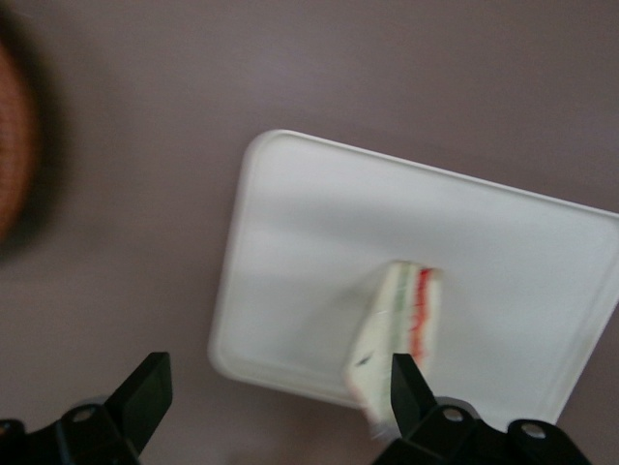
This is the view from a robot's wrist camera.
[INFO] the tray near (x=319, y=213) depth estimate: 36.3 centimetres.
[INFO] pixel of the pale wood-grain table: Not in view.
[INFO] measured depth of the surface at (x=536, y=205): 35.2 centimetres.
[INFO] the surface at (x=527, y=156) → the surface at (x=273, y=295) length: 27.7 centimetres.
